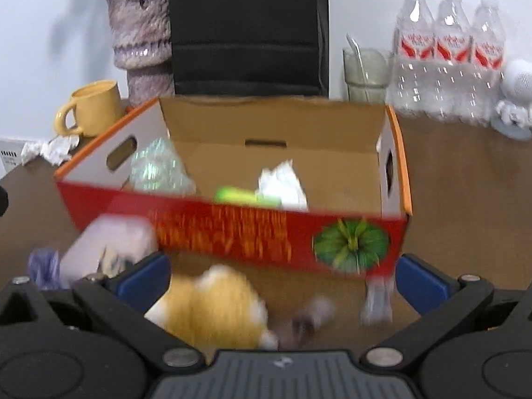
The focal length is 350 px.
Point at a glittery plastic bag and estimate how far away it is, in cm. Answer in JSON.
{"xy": [158, 171], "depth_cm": 34.6}
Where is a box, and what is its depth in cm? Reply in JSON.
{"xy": [346, 152], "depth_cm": 46.5}
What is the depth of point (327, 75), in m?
0.59
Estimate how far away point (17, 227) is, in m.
0.34
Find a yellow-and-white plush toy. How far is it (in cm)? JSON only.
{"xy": [217, 309], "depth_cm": 19.7}
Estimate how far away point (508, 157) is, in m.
0.45
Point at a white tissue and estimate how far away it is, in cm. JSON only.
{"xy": [279, 183], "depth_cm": 32.2}
